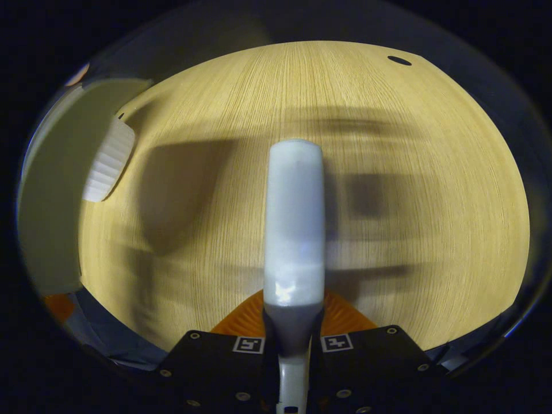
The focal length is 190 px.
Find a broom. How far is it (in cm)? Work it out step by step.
Pixel: (293, 230)
Edges: (265, 276), (325, 277)
Size in pixels = sqrt((325 - 265)^2 + (277 - 276)^2) = 60 px
Real size: about 3.5 cm
Depth = focal length * real size / size in pixels = 190 * 3.5 / 60 = 11.1 cm
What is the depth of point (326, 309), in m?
0.102
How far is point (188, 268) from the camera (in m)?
0.174
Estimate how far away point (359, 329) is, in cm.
7.8
